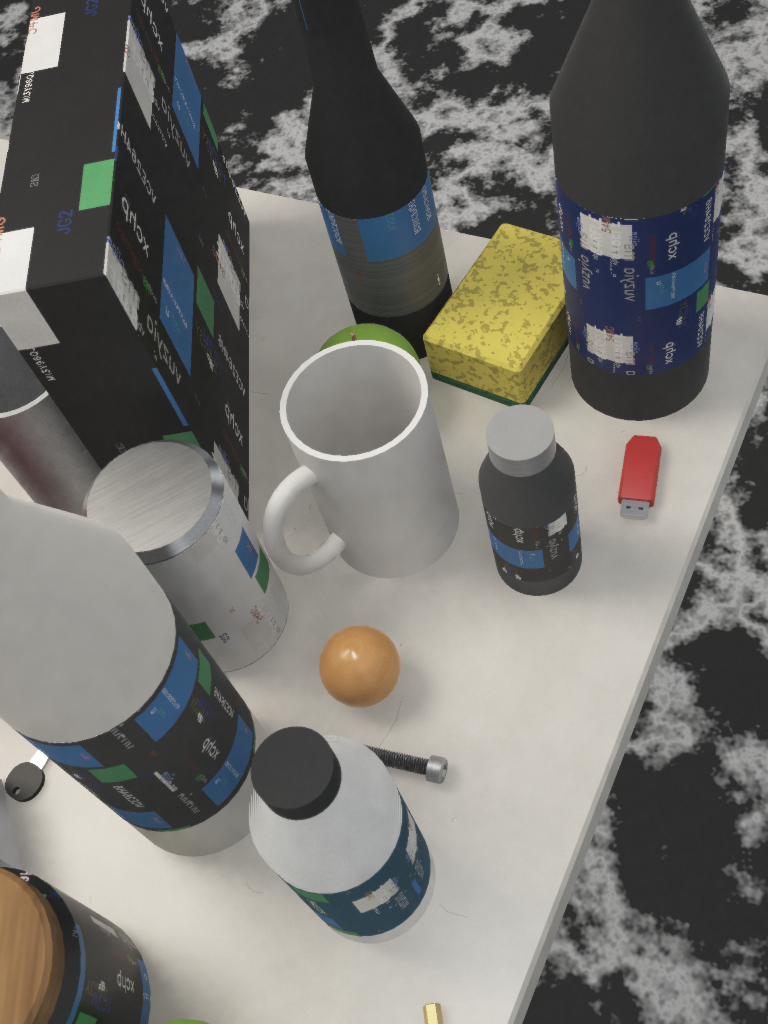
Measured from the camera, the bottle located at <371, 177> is 56.9 cm away.
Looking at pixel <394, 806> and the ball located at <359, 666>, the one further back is the ball located at <359, 666>.
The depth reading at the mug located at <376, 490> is 54.0 cm.
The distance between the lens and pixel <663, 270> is 53.6 cm.
